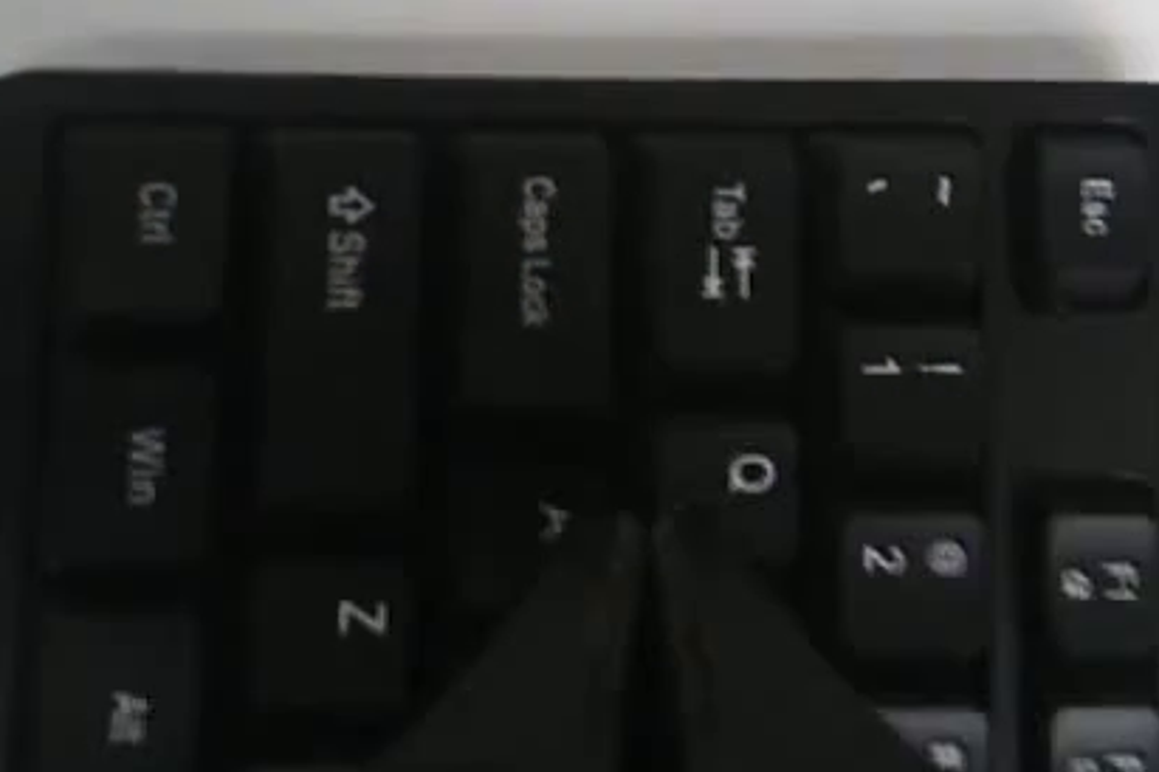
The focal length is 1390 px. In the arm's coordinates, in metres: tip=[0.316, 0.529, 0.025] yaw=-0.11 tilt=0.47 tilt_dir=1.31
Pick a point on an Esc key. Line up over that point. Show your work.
Esc key: at (1092, 207)
Where the gripper would land: (610, 631)
Error right in the image ≈ 0.047 m
Error up in the image ≈ 0.045 m
Image right, in the arm's axes = (cos(yaw), sin(yaw)) = (cos(-0.11), sin(-0.11)) = (0.994, -0.110)
Image up, in the arm's axes = (-sin(yaw), cos(yaw)) = (0.110, 0.994)
Move = error right × image right + error up × image up = 0.047 × (0.994, -0.110) + 0.045 × (0.110, 0.994) = (0.052, 0.040) m
Target = tip + move = (0.316, 0.529) + (0.052, 0.040) = (0.368, 0.569) m
Distance to move = √(0.052² + 0.040²) = 0.066 m
Lined up to begin with (within 0.02 m)? 0.066 ≥ 0.02, so no
